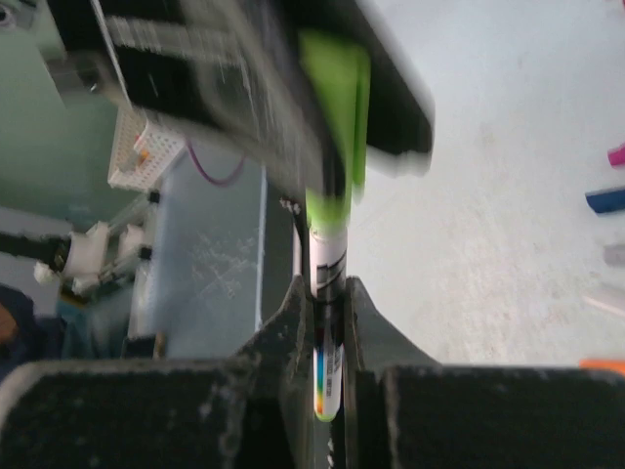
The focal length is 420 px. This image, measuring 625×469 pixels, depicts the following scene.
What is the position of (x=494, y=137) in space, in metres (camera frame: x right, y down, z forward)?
(0.144, -0.077, 0.325)

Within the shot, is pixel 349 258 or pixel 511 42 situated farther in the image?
pixel 349 258

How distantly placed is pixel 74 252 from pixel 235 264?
64.6 centimetres

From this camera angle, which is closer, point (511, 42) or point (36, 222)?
point (511, 42)

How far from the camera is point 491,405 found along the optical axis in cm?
3.1

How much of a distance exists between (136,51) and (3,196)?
7.246 feet

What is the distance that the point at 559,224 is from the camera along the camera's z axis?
27.3 centimetres

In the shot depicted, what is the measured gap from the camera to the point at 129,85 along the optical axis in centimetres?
11.9

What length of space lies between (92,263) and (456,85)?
95.8 cm

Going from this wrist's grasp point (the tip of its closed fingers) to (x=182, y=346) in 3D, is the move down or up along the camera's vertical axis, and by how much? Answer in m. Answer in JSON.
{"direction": "down", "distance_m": 0.154}

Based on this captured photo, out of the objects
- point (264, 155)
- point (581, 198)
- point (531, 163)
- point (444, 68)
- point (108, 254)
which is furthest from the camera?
point (108, 254)

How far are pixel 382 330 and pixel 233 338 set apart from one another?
18.87 inches

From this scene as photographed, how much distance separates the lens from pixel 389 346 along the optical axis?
84 mm

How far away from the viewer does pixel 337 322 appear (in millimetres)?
120

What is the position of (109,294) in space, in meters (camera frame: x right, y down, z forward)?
(-0.487, 0.145, 1.033)

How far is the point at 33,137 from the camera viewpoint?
1577 mm

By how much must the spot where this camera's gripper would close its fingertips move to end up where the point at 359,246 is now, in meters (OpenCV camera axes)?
(0.040, -0.006, 0.264)

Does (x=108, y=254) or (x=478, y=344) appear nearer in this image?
(x=478, y=344)

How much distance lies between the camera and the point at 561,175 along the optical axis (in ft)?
0.92

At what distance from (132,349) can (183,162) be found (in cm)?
36.1

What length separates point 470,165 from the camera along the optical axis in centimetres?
33.7

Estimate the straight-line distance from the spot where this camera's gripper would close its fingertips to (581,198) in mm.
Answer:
210

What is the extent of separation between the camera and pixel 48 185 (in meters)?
1.85

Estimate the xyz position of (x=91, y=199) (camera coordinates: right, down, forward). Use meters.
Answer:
(-1.023, -0.160, 1.990)

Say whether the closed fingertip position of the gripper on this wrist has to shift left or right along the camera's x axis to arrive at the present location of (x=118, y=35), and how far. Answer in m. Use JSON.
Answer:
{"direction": "left", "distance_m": 0.057}

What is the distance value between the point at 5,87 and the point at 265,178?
1257 mm

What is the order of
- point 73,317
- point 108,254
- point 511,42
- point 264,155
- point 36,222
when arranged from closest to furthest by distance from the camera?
point 264,155
point 511,42
point 108,254
point 73,317
point 36,222
